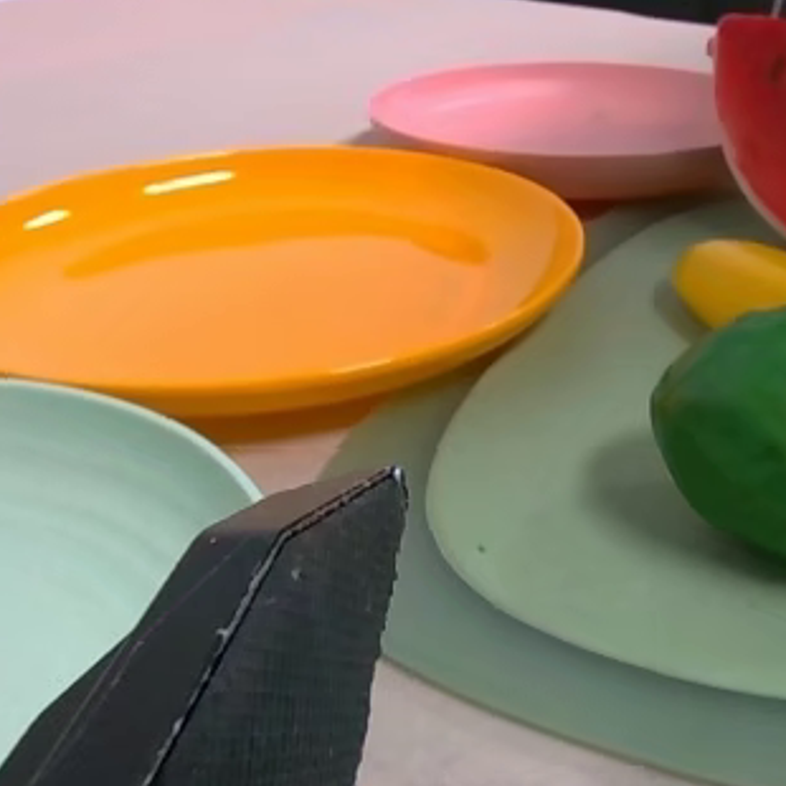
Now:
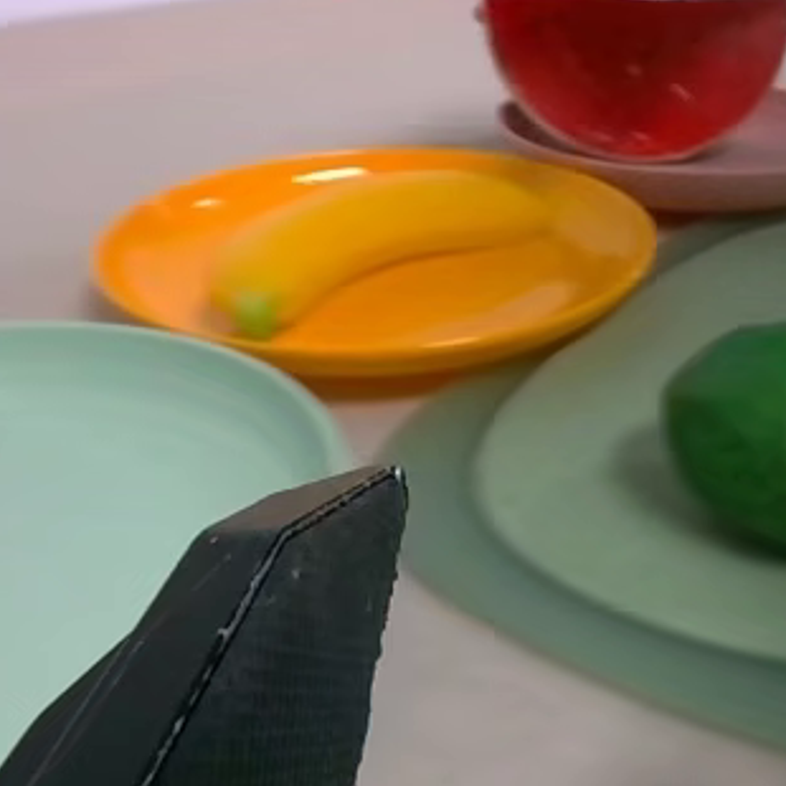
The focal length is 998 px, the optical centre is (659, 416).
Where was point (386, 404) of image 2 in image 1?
[299, 442]
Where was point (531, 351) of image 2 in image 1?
[462, 367]
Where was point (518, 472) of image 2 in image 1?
[482, 511]
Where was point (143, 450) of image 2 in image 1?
out of view
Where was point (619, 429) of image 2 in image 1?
[589, 447]
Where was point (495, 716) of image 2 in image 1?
out of view
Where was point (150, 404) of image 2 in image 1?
out of view
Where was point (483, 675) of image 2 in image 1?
[496, 775]
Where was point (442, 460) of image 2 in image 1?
hidden
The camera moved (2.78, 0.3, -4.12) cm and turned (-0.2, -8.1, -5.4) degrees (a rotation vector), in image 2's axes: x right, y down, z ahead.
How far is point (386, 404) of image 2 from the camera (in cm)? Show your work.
Match in image 1: (299, 442)
Lens distortion: small
Without the rotation = (299, 442) rotated by (0.2, 8.1, 5.4) degrees = (451, 411)
Parallax in x = 451 - 386 = 65 px
Pixels from centre = 451 - 659 = -208 px
Depth = (focal length * move right - pixels from centre * move ahead) / parallax = (998 * 2.78 - (-208) * (-4.12)) / 65 = (2774.44 - 856.96) / 65 = 1917.48 / 65 = 29.5 cm
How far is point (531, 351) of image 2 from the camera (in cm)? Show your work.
Match in image 1: (462, 367)
Lens distortion: small
Without the rotation = (462, 367) rotated by (0.2, 8.1, 5.4) degrees = (611, 353)
Parallax in x = 611 - 531 = 80 px
Pixels from centre = 611 - 659 = -48 px
Depth = (focal length * move right - pixels from centre * move ahead) / parallax = (998 * 2.78 - (-48) * (-4.12)) / 80 = (2774.44 - 197.76) / 80 = 2576.68 / 80 = 32.2 cm
